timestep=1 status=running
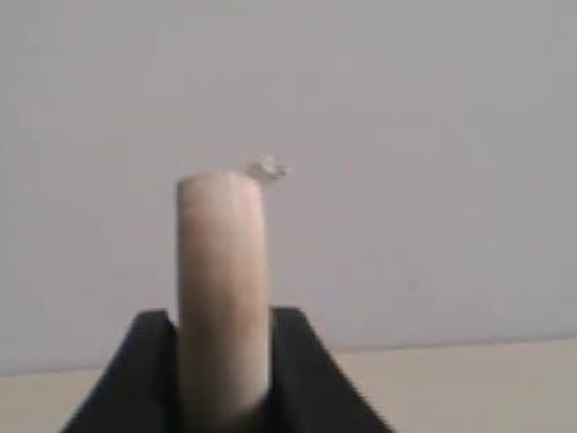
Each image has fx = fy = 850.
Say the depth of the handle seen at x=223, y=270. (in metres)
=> 0.093
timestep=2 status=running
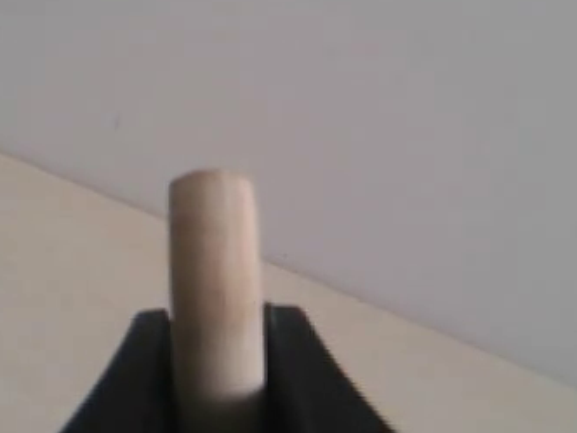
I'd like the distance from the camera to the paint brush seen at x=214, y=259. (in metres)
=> 0.095
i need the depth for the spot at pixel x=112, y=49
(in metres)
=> 0.426
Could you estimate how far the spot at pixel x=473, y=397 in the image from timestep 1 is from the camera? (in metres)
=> 0.508
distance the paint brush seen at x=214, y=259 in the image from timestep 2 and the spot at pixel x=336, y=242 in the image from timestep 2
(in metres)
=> 0.371
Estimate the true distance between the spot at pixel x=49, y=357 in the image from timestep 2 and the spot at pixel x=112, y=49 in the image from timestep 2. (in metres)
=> 0.163
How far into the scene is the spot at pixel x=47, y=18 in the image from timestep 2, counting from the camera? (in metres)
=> 0.421
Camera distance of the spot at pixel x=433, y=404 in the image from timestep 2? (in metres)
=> 0.425
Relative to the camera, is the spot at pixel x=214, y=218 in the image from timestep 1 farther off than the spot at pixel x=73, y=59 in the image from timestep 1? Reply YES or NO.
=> NO
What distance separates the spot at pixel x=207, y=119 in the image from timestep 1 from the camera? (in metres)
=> 0.480
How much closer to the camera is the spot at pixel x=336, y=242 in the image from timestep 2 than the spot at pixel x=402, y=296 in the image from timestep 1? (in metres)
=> 0.076
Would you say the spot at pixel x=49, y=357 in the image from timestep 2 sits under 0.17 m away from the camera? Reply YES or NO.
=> NO
